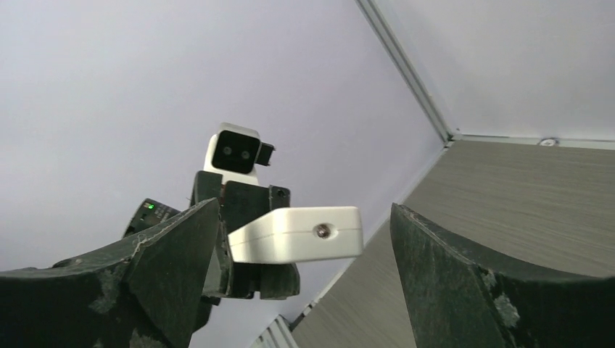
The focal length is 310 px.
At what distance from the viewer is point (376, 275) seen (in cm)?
74.2

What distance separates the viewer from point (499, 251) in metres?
0.59

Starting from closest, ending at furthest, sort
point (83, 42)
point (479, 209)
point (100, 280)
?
point (100, 280)
point (83, 42)
point (479, 209)

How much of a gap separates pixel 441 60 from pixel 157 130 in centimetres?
69.5

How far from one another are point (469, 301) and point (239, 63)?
0.73m

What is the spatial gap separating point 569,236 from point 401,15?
1.958ft

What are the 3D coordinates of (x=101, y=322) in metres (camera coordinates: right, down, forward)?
(-0.045, 0.032, 0.067)

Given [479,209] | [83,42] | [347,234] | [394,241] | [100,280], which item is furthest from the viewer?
[479,209]

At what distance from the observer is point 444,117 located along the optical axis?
0.94m

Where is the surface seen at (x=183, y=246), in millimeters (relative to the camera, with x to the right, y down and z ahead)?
(-44, 25, 110)

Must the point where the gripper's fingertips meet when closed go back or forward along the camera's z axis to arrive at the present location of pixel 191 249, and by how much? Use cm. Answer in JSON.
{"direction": "back", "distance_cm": 3.2}

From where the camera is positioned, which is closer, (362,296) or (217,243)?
(217,243)

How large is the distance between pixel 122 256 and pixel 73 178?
68.9 cm

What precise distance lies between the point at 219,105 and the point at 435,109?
0.62 m

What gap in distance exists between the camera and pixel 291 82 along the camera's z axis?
2.519ft

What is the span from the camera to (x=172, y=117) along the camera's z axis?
0.68 meters

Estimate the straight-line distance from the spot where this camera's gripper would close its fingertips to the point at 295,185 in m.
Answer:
0.67

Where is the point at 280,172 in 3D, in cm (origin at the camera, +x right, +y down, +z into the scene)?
(-7.3, -0.7, 79.4)

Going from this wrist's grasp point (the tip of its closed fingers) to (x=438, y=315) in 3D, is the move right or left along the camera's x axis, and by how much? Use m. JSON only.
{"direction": "right", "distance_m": 0.043}

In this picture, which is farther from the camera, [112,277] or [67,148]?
[67,148]

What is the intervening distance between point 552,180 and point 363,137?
43.6 centimetres

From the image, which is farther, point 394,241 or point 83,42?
point 83,42

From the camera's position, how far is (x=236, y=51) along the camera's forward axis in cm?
70.7

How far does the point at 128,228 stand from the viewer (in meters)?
0.32

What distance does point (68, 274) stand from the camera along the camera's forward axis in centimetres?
6.1

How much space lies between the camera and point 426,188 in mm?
848

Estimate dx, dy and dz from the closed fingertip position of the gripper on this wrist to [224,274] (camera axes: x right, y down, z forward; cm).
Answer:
(-4.8, 4.2, 3.7)
